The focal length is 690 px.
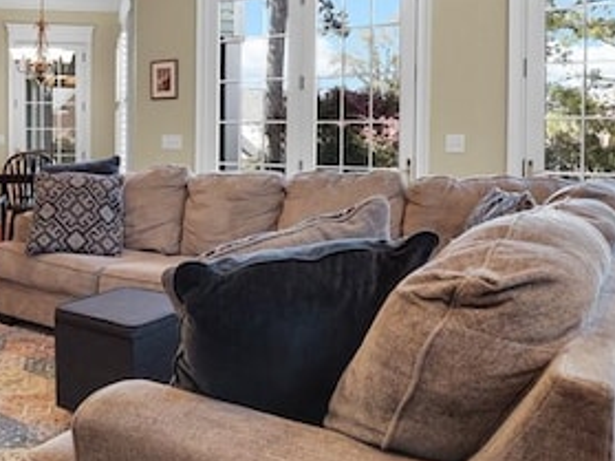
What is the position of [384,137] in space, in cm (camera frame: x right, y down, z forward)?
(50, -65, 482)

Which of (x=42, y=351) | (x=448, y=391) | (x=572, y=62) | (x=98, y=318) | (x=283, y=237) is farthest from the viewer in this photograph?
(x=572, y=62)

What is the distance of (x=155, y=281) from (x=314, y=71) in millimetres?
2455

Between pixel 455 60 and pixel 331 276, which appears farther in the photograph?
pixel 455 60

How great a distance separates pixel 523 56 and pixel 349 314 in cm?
356

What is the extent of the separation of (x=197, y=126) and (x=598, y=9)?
2.85 meters

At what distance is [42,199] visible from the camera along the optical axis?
11.6ft

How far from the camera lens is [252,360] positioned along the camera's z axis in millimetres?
1163

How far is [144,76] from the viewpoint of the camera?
5.63 m

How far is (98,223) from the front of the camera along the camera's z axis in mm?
3563

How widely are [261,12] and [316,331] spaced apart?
4397 mm

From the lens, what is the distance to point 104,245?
355cm

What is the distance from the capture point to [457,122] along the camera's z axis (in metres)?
4.55

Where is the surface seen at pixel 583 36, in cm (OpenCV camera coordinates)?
(158, -115, 424)

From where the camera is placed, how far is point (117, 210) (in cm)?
366

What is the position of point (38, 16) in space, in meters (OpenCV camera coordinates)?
(-3.21, -2.54, 7.66)

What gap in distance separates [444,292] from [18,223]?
320cm

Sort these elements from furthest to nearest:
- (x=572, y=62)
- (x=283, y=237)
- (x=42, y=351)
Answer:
(x=572, y=62), (x=42, y=351), (x=283, y=237)

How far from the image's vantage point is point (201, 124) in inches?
212

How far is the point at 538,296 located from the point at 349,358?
0.33 metres

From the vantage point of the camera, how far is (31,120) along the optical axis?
7.88 metres

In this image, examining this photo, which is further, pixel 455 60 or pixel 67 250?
pixel 455 60

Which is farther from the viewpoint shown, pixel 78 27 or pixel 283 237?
pixel 78 27
